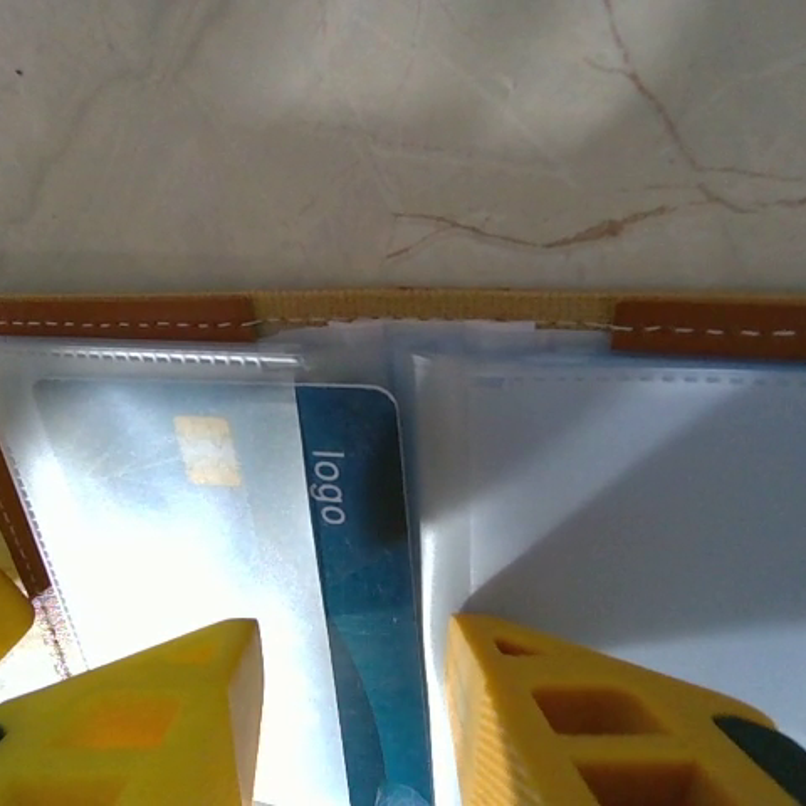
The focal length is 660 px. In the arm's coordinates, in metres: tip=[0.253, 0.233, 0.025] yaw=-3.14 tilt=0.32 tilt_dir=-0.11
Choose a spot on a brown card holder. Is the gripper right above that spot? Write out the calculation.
Brown card holder: at (779, 328)
Where the gripper would land: (364, 625)
Offset right in the image: about 0.043 m
Offset up in the image: about 0.050 m
Image right, in the arm's axes = (cos(yaw), sin(yaw)) = (cos(-3.14), sin(-3.14)) = (-1.000, -0.002)
Image up, in the arm's axes = (-sin(yaw), cos(yaw)) = (0.002, -1.000)
Move = offset right * image right + offset up * image up = 0.043 * (-1.000, -0.002) + 0.050 * (0.002, -1.000) = (-0.043, -0.050) m
New position = tip + move = (0.253, 0.233) + (-0.043, -0.050) = (0.210, 0.183) m
Distance to move = sqrt((-0.043)^2 + (-0.050)^2) = 0.066 m
Lined up (within 0.02 m)? 0.066 >= 0.02, so no
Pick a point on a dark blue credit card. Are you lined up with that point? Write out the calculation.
Dark blue credit card: at (351, 435)
Where the gripper would land: (364, 625)
Offset right in the image: about -0.002 m
Offset up in the image: about 0.033 m
Image right, in the arm's axes = (cos(yaw), sin(yaw)) = (cos(-3.14), sin(-3.14)) = (-1.000, -0.002)
Image up, in the arm's axes = (-sin(yaw), cos(yaw)) = (0.002, -1.000)
Move = offset right * image right + offset up * image up = -0.002 * (-1.000, -0.002) + 0.033 * (0.002, -1.000) = (0.002, -0.033) m
New position = tip + move = (0.253, 0.233) + (0.002, -0.033) = (0.255, 0.200) m
Distance to move = sqrt(0.002^2 + (-0.033)^2) = 0.033 m
Lined up (within 0.02 m)? 0.033 >= 0.02, so no
